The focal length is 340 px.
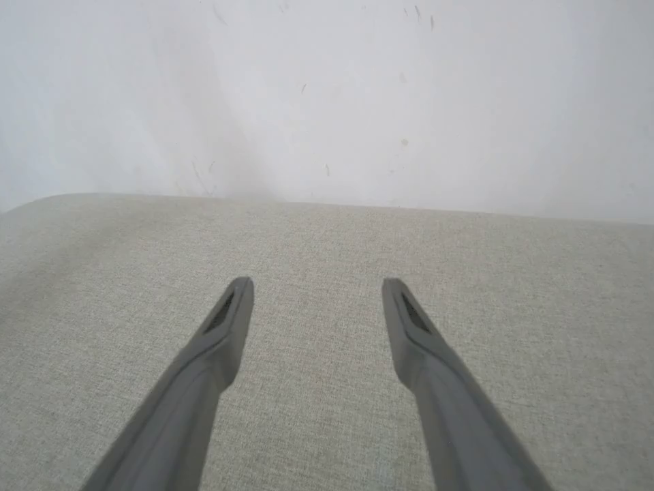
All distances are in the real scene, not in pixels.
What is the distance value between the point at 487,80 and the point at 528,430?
0.42m

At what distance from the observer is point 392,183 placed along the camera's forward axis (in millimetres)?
550

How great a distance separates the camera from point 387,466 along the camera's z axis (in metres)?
0.16

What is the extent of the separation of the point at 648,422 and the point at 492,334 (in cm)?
8.7

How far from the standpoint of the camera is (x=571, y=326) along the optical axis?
22.8 centimetres

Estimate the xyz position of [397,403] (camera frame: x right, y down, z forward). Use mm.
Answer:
(39, 87, 187)

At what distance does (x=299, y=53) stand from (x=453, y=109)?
230 millimetres

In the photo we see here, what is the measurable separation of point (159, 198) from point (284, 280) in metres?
0.32

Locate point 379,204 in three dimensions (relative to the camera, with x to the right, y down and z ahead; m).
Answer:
(0.089, -0.069, 0.575)

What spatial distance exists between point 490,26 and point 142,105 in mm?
563

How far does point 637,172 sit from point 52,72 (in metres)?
0.97

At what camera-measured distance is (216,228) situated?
37.5 centimetres

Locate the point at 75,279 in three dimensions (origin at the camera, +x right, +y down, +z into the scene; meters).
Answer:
(-0.236, 0.032, 0.305)

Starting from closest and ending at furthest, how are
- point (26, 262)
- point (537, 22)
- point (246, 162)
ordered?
point (26, 262) → point (537, 22) → point (246, 162)

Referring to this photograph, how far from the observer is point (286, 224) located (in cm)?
37.8

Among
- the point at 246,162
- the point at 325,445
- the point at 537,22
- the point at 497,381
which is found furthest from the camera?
the point at 246,162

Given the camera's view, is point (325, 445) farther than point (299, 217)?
No

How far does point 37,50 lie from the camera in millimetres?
581

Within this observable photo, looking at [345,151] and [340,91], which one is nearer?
[340,91]

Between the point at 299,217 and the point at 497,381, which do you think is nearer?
the point at 497,381

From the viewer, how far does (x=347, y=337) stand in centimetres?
22.6

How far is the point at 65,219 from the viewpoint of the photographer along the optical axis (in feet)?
1.45

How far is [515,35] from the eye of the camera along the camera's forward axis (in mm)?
400
